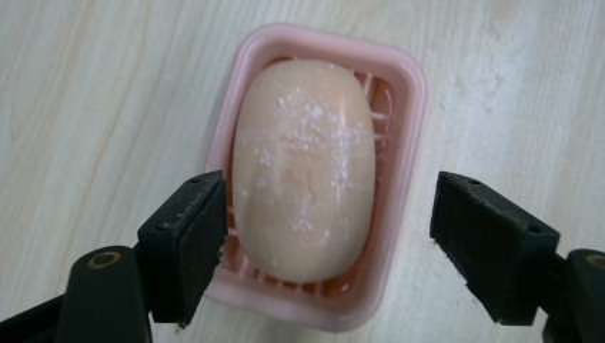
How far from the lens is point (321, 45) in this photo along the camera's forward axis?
0.451 ft

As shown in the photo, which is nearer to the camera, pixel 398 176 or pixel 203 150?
pixel 398 176

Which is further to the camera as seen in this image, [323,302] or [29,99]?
[29,99]

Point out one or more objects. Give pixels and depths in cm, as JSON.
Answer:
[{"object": "pink dish", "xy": [411, 107], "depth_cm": 13.1}]

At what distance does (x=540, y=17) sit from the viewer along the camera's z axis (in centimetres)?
16.4

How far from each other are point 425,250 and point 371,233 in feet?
0.139

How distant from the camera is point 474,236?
80 millimetres

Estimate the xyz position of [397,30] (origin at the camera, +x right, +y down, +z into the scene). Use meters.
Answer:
(0.052, -0.076, 0.166)

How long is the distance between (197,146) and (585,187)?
0.659 ft

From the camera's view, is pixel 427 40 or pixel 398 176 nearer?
pixel 398 176

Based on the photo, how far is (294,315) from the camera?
0.125 meters

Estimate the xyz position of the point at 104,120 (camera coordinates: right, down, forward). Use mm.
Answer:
(-108, -27, 168)

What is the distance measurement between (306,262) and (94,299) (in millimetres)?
75

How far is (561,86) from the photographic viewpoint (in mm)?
160

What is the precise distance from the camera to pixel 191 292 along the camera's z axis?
73 mm

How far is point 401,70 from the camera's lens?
0.133 metres

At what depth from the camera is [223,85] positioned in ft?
0.548

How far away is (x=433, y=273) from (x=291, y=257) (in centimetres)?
8.1
